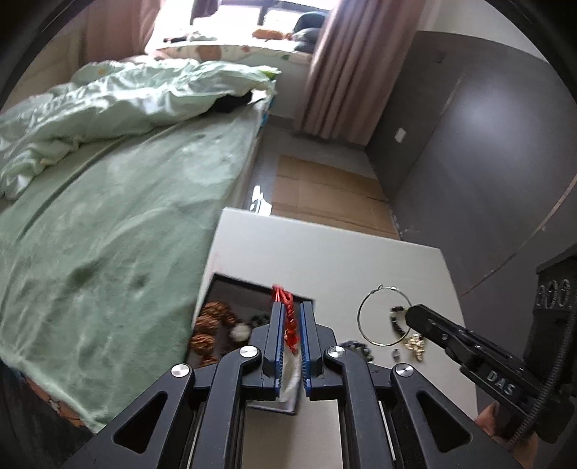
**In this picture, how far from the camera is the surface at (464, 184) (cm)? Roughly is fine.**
about 64 centimeters

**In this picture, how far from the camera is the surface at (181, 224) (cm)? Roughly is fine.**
about 30 centimeters

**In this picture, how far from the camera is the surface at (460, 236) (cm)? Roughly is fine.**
about 66 centimeters

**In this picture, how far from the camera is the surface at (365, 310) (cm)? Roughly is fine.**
about 28 centimeters

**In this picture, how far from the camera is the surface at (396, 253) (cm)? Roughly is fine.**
about 36 centimeters

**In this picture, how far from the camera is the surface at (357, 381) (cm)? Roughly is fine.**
about 6 centimeters

